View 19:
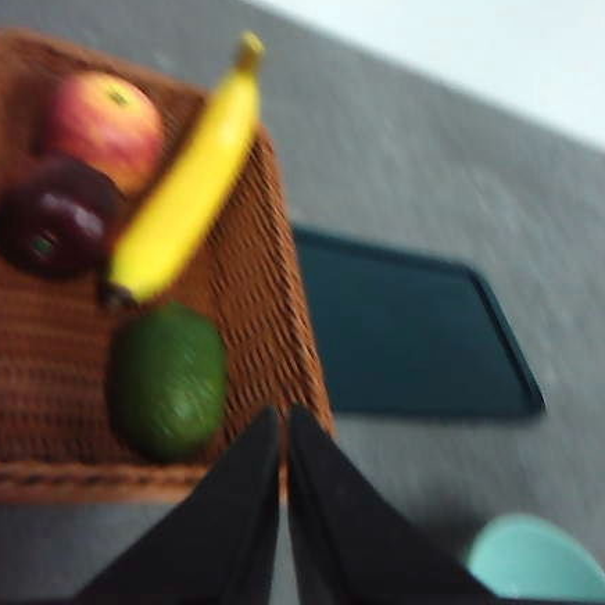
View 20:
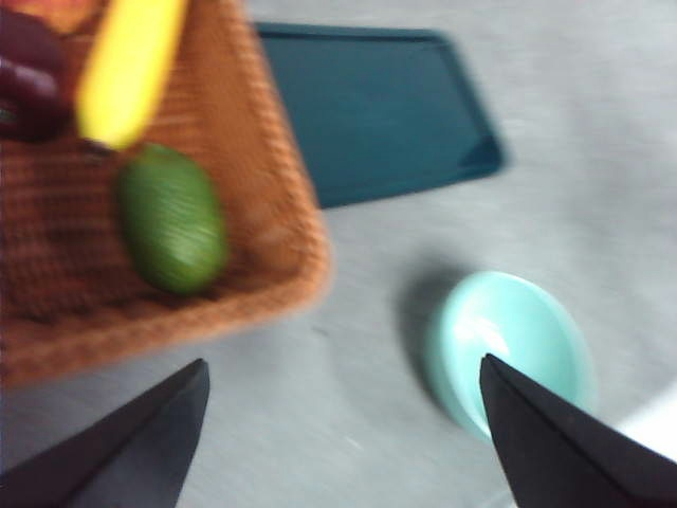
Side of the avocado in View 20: left.
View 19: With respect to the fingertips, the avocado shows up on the left side of the frame.
